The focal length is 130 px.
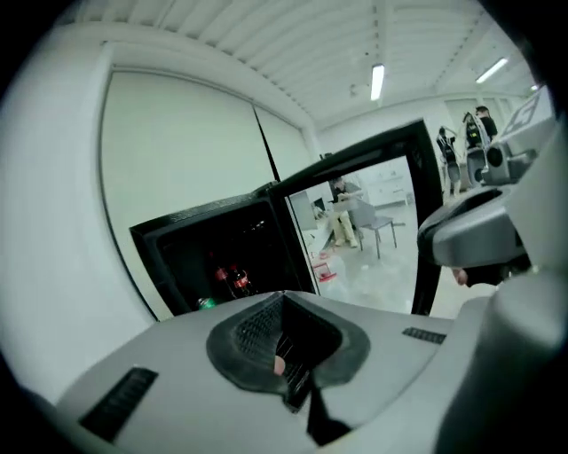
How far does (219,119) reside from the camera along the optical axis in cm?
109.5

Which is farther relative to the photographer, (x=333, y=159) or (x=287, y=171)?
(x=287, y=171)

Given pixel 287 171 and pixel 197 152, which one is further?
pixel 287 171

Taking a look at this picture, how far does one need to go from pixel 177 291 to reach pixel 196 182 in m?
0.916

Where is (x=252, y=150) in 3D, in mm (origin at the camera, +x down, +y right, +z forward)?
(-910, -371, 1461)

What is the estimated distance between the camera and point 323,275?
873mm

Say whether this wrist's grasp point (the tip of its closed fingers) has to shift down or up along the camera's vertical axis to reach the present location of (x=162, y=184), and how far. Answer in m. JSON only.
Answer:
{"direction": "up", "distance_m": 0.315}

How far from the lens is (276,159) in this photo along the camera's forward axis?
1870mm

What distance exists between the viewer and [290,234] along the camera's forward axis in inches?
16.57

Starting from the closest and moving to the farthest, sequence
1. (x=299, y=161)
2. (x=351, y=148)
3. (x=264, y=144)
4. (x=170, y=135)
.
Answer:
1. (x=351, y=148)
2. (x=170, y=135)
3. (x=264, y=144)
4. (x=299, y=161)

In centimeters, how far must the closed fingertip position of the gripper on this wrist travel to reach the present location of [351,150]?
23.1

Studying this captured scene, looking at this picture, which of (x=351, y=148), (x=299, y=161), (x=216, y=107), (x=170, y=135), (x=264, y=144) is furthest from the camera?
(x=299, y=161)

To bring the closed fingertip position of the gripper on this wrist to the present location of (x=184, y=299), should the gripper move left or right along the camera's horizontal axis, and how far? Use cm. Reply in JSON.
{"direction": "left", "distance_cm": 20.3}

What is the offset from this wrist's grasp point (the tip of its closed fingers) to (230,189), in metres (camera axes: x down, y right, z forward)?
(-0.383, -0.482, 1.019)

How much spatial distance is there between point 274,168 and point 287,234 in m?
1.595

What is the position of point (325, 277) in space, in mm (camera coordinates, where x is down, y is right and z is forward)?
(345, 281, 850)

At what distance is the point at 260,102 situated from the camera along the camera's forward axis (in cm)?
166.1

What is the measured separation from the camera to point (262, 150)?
1623 mm

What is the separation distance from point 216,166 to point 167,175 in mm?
437

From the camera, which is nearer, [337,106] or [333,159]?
[333,159]

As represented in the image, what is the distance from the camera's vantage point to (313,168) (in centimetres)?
27.0

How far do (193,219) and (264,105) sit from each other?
251.0cm

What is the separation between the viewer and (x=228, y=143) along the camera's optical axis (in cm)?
117.2

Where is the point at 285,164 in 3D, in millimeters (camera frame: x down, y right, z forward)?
(-1008, 30, 2074)

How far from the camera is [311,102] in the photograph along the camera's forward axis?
2.409m

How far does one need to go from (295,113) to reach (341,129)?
1761 millimetres

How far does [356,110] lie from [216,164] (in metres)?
4.251
